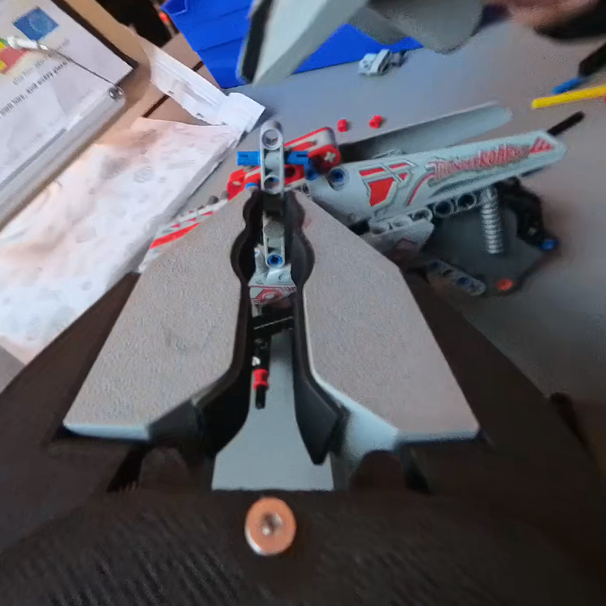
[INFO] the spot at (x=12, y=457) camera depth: 6.2 cm
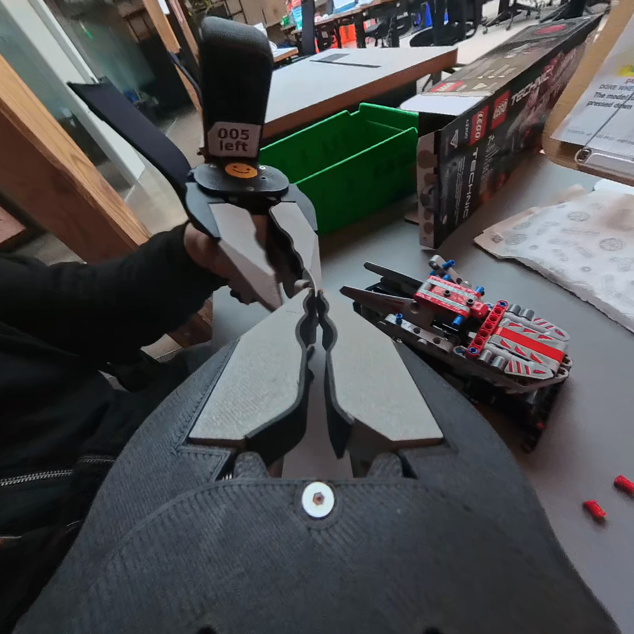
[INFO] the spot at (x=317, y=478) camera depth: 22.3 cm
